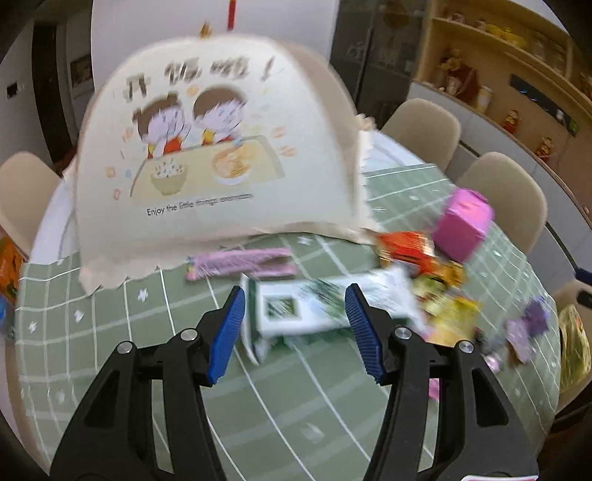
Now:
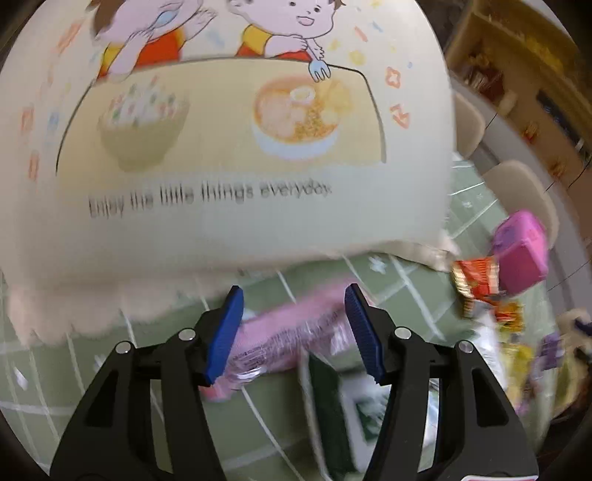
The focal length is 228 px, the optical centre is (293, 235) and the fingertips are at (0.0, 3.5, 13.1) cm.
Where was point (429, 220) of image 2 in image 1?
[331, 207]
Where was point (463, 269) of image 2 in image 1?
[384, 240]
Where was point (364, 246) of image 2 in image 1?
[284, 225]
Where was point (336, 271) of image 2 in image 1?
[272, 242]
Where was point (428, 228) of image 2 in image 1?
[333, 212]
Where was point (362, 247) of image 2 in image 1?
[283, 226]
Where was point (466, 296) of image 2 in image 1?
[384, 259]
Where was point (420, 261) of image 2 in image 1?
[340, 237]
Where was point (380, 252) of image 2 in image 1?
[306, 232]
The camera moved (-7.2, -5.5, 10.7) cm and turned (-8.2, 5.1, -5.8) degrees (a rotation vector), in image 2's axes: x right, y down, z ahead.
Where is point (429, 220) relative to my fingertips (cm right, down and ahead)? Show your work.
Match in image 1: (331, 207)
Lens distortion: too large to triangulate
Estimated depth ~ 14.6 cm
Right of the camera ~ 10.0 cm
Down from the camera ~ -1.1 cm
From the fingertips = (right, down, depth) - fingertips = (10.0, -1.1, 14.6) - (0.0, 3.5, 13.1) = (10.0, -4.6, 1.5) cm
Would closing now pinch that exact spot? no
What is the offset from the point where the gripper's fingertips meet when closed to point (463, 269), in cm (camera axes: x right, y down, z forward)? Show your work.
Match in image 1: (384, 240)
Lens distortion: too large to triangulate
Estimated depth ~ 17.1 cm
Right of the camera ~ 16.2 cm
Down from the camera ~ 3.3 cm
From the fingertips = (right, down, depth) - fingertips = (16.2, 3.3, 17.1) - (0.0, 3.5, 13.1) = (16.2, -0.2, 4.0) cm
Would closing now pinch that exact spot? no
